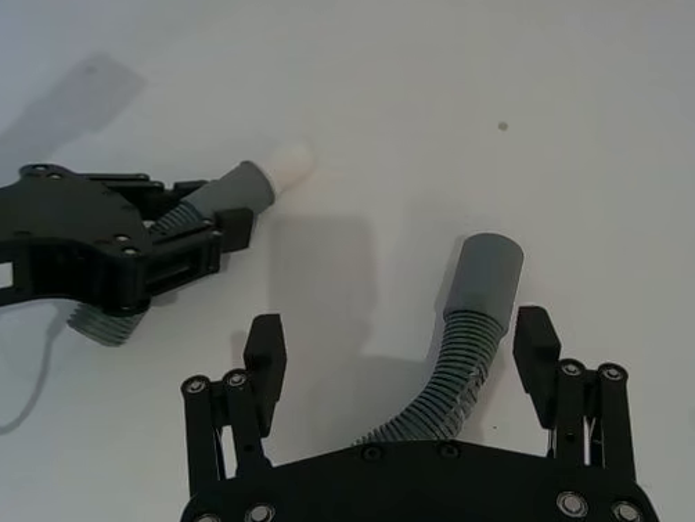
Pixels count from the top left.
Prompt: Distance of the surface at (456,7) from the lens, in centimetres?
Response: around 34.1 centimetres

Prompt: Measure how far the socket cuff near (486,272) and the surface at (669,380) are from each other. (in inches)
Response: around 3.6 inches

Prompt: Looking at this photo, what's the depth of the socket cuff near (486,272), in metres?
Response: around 0.225 metres

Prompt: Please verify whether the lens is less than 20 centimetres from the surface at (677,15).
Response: nope

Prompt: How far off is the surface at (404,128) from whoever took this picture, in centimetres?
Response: around 30.1 centimetres

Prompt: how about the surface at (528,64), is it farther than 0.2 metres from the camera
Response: yep

